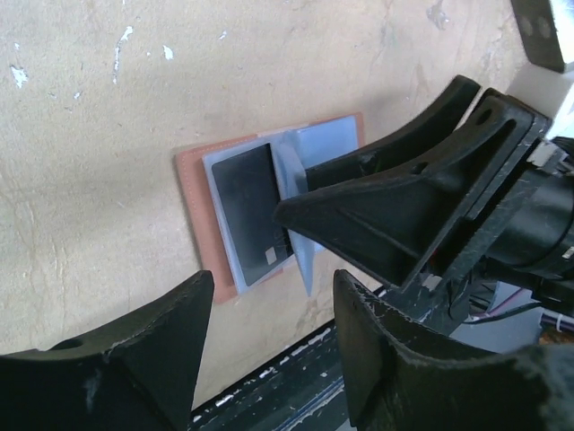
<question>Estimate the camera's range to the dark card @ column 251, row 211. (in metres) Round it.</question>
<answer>0.24 m.</answer>
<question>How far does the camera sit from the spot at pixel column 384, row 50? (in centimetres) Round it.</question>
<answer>29 cm.</answer>
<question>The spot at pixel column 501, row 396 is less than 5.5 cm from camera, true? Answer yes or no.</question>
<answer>Yes.</answer>
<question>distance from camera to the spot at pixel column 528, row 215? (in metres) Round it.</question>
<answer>0.16 m.</answer>
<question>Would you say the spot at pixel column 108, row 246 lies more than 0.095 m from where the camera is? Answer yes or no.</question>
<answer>Yes.</answer>
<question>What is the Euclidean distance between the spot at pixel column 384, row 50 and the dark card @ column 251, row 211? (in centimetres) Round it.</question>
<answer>18 cm.</answer>
